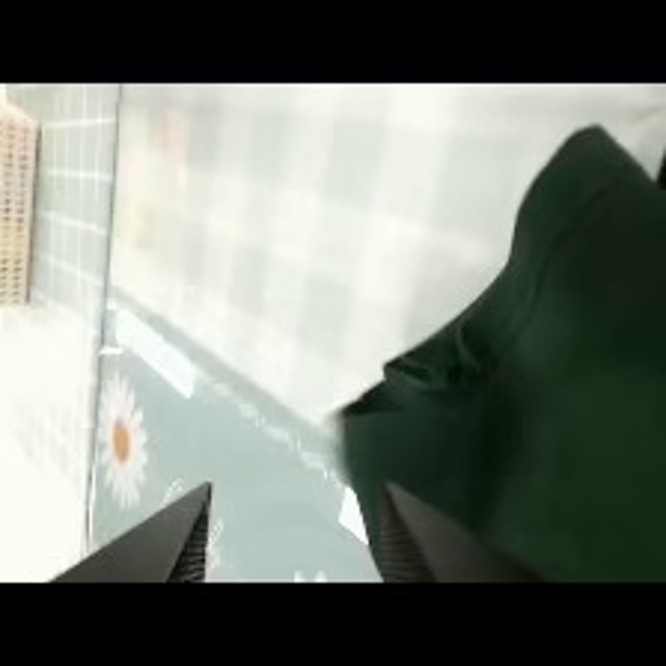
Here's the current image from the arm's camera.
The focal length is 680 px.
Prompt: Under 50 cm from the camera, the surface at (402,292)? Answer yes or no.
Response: Yes

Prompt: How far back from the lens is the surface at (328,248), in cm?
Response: Approximately 33.8 cm

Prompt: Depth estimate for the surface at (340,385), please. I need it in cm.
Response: Approximately 34.0 cm

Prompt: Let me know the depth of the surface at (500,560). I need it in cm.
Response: Approximately 14.1 cm

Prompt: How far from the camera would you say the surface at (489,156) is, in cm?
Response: Approximately 25.2 cm

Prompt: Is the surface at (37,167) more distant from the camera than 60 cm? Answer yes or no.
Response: Yes

